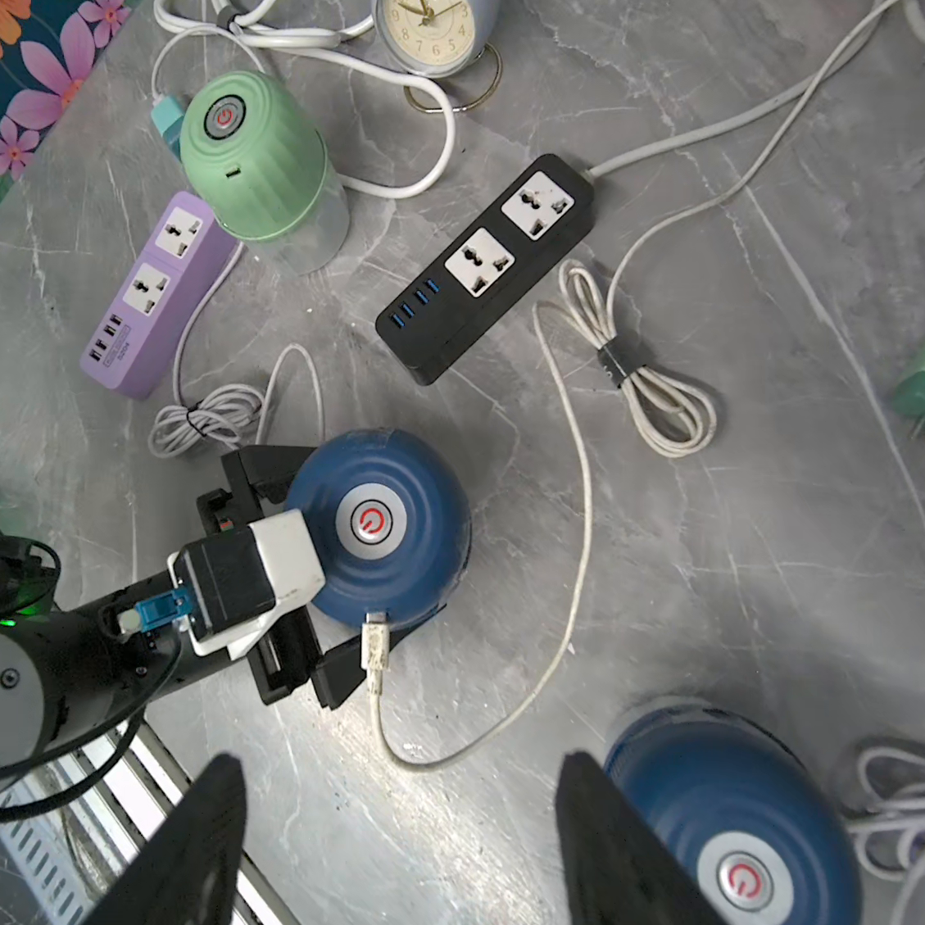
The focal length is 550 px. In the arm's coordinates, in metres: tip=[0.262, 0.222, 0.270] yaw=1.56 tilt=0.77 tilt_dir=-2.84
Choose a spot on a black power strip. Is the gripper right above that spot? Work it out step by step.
Black power strip: at (536, 222)
Where the gripper would land: (510, 674)
Error right in the picture ≈ 0.033 m
Error up in the picture ≈ 0.260 m
Picture right, in the arm's axes = (cos(yaw), sin(yaw)) = (cos(1.56), sin(1.56)) = (0.011, 1.000)
Picture up, in the arm's axes = (-sin(yaw), cos(yaw)) = (-1.000, 0.011)
Move = error right * picture right + error up * picture up = 0.033 * (0.011, 1.000) + 0.260 * (-1.000, 0.011) = (-0.260, 0.036) m
Target = tip + move = (0.262, 0.222) + (-0.260, 0.036) = (0.002, 0.258) m
Length of the move = sqrt((-0.260)^2 + 0.036^2) = 0.262 m
Lined up (within 0.02 m)? 0.262 >= 0.02, so no
